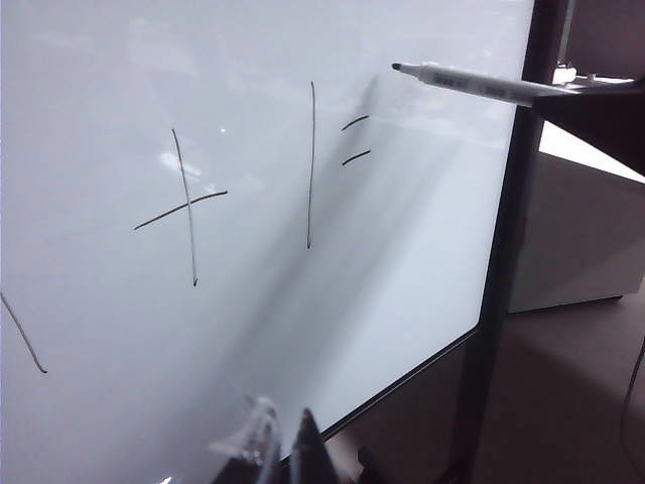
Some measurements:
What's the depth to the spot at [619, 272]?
157 cm
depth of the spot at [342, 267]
40 cm
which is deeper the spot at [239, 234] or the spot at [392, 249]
the spot at [392, 249]
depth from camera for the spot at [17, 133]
22 cm
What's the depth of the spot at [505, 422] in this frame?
123 cm
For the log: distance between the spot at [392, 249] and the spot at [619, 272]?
147 cm
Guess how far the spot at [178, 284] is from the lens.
30 cm
